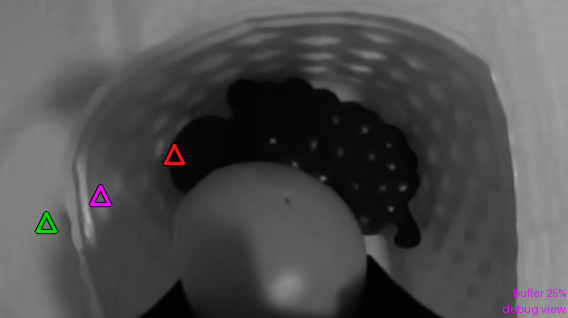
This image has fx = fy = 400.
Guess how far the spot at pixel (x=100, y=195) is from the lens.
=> 17.7 cm
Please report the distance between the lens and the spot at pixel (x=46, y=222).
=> 29.1 cm
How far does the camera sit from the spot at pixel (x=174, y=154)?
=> 23.2 cm
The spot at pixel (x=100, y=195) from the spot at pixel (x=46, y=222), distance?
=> 16.3 cm
